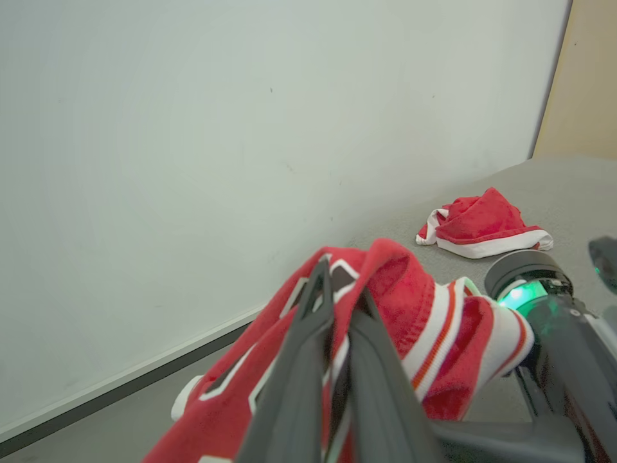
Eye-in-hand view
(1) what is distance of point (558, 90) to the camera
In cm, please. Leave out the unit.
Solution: 115.5
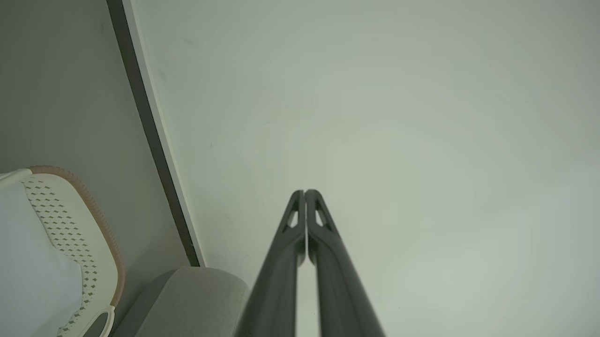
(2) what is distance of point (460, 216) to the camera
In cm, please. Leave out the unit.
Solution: 79.4
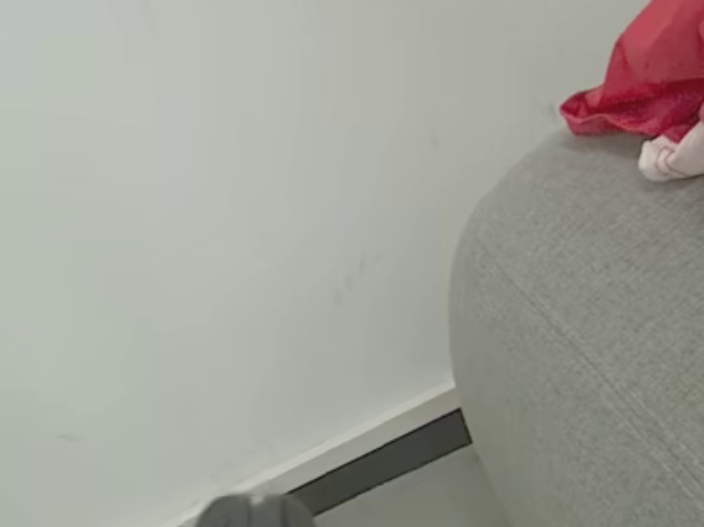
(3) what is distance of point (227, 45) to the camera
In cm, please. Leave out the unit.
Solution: 66.8
